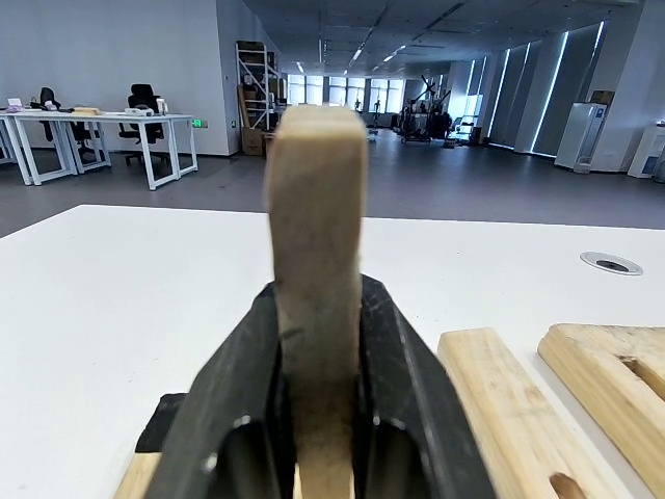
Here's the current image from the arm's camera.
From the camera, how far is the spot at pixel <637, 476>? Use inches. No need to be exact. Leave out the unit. 5
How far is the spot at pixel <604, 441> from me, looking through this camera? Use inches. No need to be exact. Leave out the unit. 6
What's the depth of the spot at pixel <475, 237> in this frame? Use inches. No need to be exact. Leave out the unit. 14
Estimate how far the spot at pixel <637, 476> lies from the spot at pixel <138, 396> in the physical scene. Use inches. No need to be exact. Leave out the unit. 9
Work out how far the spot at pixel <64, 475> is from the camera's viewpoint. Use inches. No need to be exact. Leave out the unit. 5
